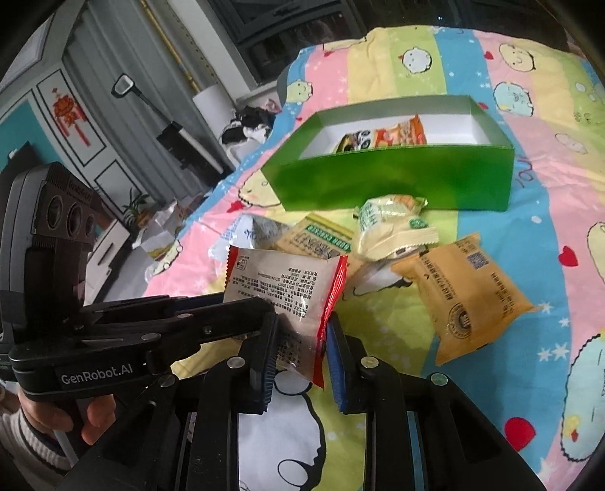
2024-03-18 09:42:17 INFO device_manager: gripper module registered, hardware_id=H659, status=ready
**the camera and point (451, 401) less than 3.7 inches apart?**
Yes

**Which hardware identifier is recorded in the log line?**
H659

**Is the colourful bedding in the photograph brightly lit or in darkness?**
Brightly lit

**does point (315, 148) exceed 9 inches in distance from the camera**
Yes

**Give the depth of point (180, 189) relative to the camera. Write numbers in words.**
Seventy inches

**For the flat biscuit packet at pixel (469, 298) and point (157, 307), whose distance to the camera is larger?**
Point (157, 307)

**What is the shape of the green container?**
The green container is a shallow, open-topped rectangular box.

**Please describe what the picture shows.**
A black gripper holds a small white and red packet above a colourful cartoon-patterned cloth, on which other wrapped packets and an open green box rest.

